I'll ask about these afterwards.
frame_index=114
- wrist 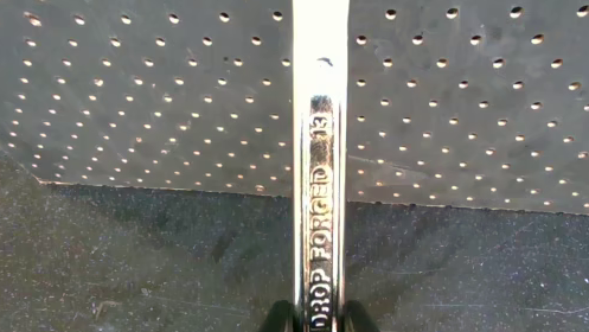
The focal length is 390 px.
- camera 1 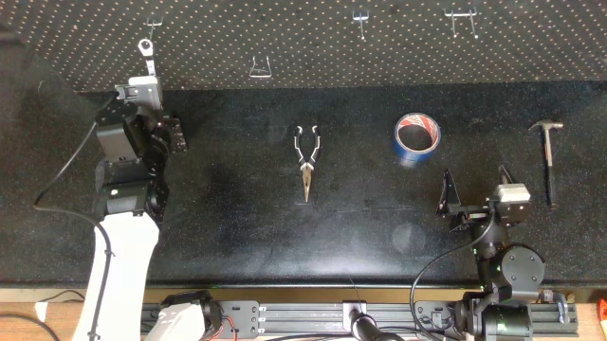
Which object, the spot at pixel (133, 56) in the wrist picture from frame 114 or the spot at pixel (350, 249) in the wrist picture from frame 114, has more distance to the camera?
spot at pixel (350, 249) in the wrist picture from frame 114

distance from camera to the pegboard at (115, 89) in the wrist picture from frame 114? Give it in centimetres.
24.4

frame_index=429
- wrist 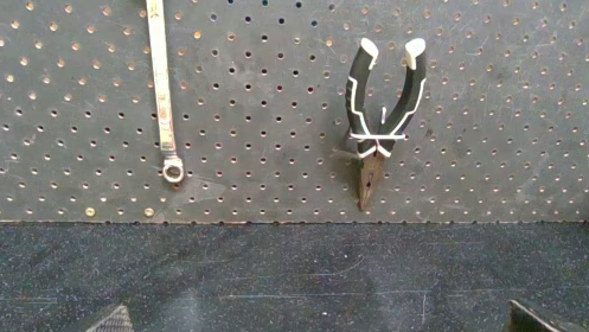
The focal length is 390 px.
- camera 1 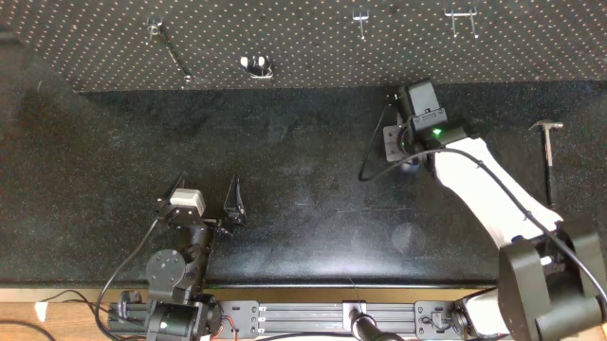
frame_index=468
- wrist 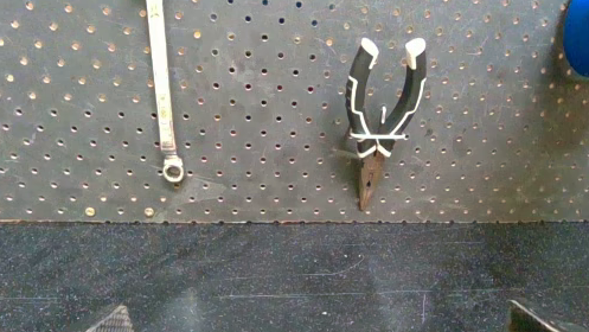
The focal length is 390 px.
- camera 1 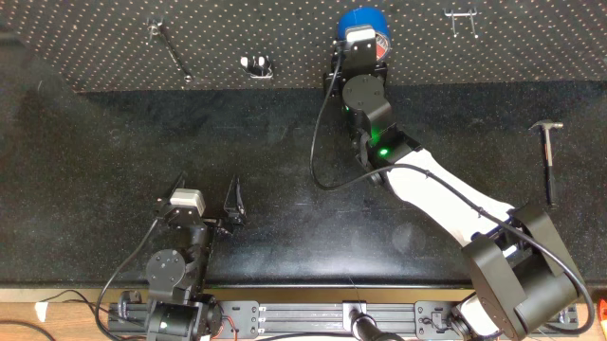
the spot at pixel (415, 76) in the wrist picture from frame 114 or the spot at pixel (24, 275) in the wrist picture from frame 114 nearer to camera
spot at pixel (415, 76) in the wrist picture from frame 114

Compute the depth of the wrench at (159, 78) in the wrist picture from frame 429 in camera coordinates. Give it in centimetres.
31.3

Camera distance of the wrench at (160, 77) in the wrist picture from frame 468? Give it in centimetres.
31.3

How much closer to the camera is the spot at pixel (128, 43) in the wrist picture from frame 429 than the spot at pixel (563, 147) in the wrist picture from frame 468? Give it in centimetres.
6.0

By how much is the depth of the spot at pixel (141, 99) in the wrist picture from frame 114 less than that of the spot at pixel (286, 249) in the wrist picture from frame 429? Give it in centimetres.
9.6

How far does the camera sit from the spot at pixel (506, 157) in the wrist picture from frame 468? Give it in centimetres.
36.6

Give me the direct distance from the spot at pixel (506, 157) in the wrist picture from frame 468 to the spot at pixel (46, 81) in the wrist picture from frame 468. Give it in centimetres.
40.9

